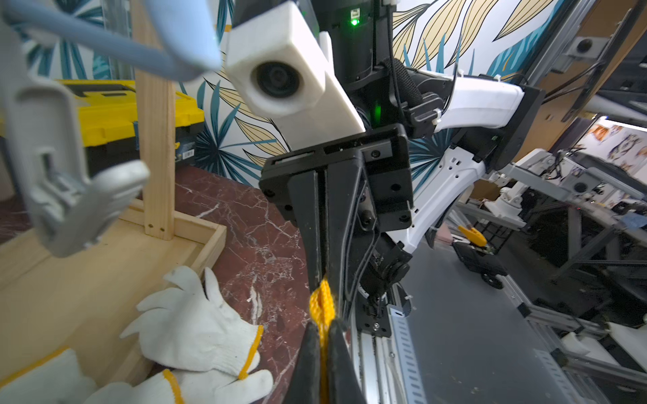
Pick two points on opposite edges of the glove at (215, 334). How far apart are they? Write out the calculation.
Real size ≈ 17.3 cm
Opposite edges: (148, 296), (254, 356)
Size in pixels = √((254 - 148)² + (356 - 296)²) = 122 px
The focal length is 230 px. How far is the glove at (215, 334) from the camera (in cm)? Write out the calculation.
Distance = focal length · real size / size in pixels = 230 · 17.3 / 122 = 32.6 cm
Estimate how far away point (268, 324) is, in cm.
39.0
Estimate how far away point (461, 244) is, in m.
0.792
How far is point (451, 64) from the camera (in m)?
0.572
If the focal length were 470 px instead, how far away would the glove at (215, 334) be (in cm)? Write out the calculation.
Distance = focal length · real size / size in pixels = 470 · 17.3 / 122 = 66.6 cm
